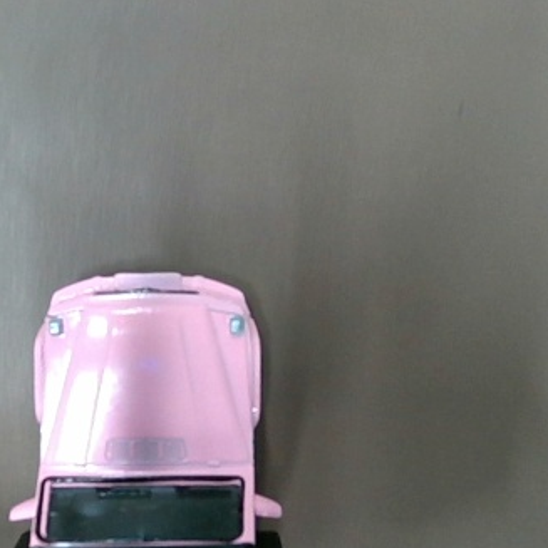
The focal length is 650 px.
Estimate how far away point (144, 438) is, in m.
0.129
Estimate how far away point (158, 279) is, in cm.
14.1
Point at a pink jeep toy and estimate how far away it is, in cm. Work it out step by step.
Position in the image: (144, 354)
Opposite edges: (140, 273), (145, 546)
Apparent size = √((145 - 140)² + (546 - 273)²) = 273 px
Actual size ≈ 5.6 cm
Depth = focal length × actual size / apparent size = 650 × 5.6 / 273 = 13.3 cm
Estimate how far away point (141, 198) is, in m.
0.161
